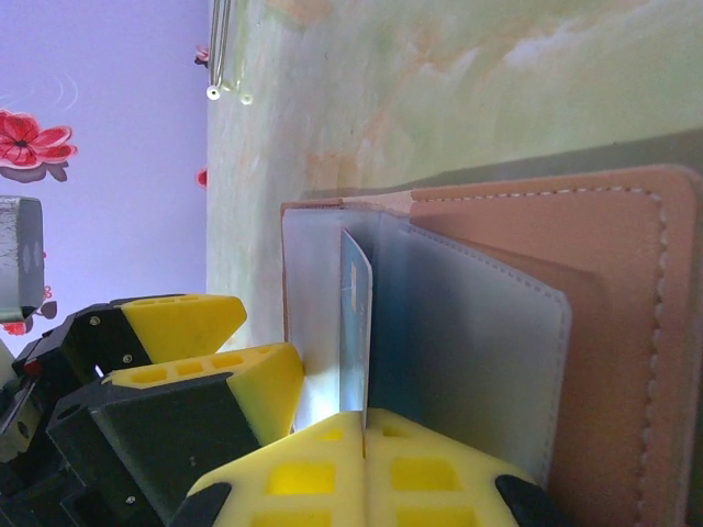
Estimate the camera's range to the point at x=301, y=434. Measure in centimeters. I'd estimate 8 cm.
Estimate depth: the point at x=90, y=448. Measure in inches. It's about 5 in away.
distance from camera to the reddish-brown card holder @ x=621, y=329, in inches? Depth: 2 in.
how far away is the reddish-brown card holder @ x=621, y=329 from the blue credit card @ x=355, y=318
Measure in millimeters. About 70 mm.
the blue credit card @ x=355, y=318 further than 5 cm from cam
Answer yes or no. yes
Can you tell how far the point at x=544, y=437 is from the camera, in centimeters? Around 7 cm.
